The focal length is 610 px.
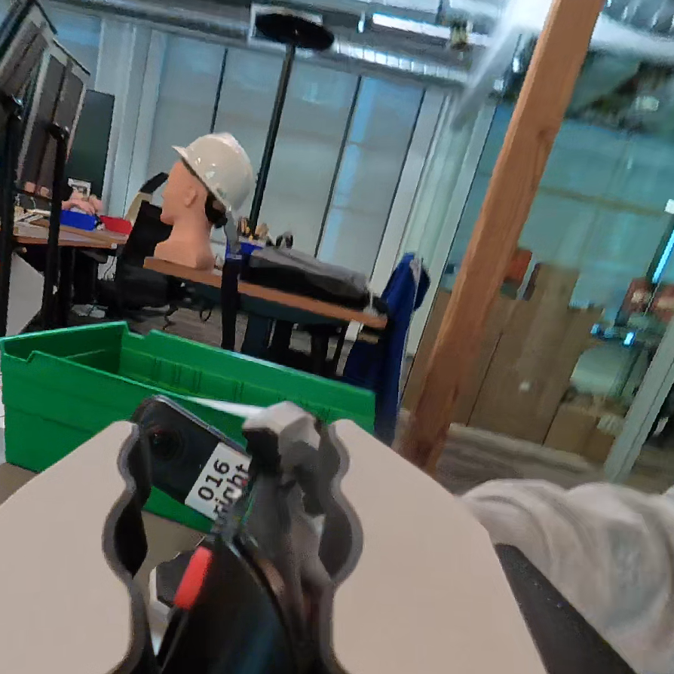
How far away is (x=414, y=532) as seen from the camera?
0.299ft

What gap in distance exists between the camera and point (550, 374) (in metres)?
4.695

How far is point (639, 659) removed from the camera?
14.35 inches

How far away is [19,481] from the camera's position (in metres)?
0.431

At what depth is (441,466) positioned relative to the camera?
137.50 inches

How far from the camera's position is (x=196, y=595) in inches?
3.72

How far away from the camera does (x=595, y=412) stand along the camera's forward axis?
14.994 ft

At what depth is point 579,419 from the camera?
4.549 metres

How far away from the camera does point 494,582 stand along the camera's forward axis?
0.272 feet
